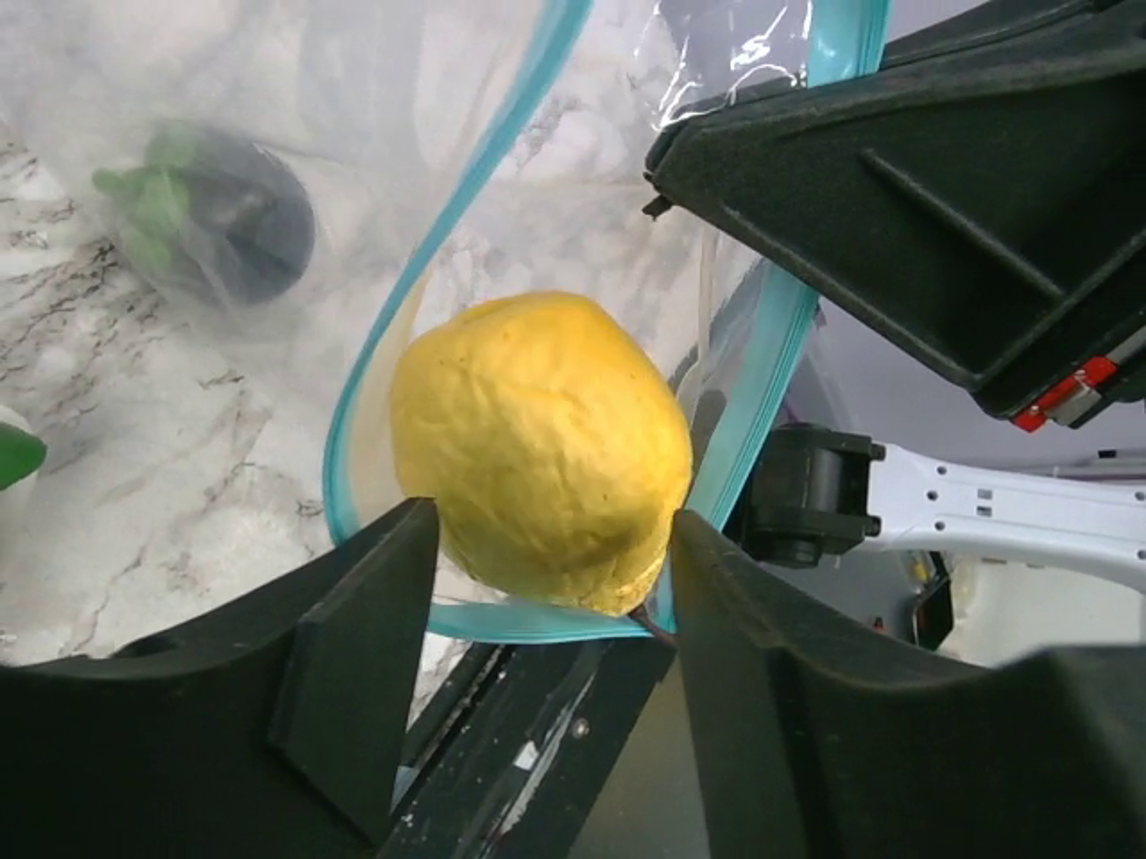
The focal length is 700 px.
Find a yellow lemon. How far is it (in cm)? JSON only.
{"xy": [543, 430], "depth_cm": 14.1}
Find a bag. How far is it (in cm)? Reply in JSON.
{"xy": [332, 174], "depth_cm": 35.3}
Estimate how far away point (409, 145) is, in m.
0.387
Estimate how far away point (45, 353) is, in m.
0.263
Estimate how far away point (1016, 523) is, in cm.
40.5
